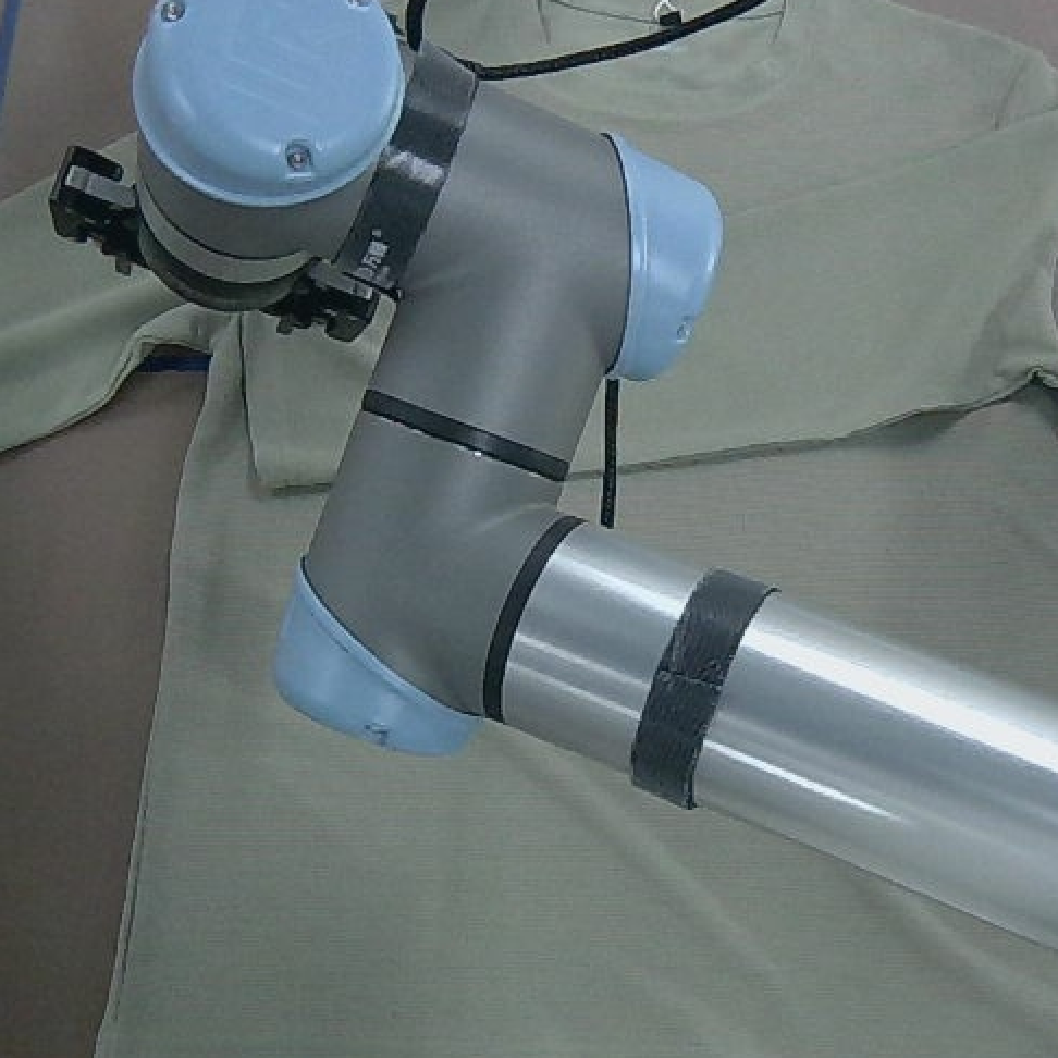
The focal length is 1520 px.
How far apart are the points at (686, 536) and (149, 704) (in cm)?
30.7
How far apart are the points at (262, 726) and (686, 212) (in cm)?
43.3
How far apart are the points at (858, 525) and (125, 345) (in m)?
0.44
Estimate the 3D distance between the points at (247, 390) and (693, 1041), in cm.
44.3
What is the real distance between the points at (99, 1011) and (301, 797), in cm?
14.2
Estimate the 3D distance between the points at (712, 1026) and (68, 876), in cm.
34.2
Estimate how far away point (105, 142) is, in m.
0.95
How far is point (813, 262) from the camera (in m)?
0.92
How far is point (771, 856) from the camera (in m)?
0.80
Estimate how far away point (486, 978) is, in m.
0.77
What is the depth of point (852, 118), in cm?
96.0
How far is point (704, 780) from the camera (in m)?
0.48
